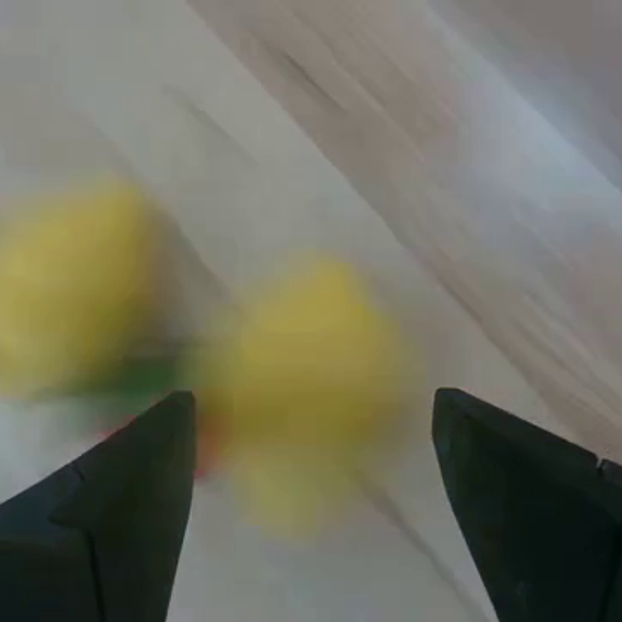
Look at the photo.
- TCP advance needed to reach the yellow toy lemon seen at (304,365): 3.4 centimetres.
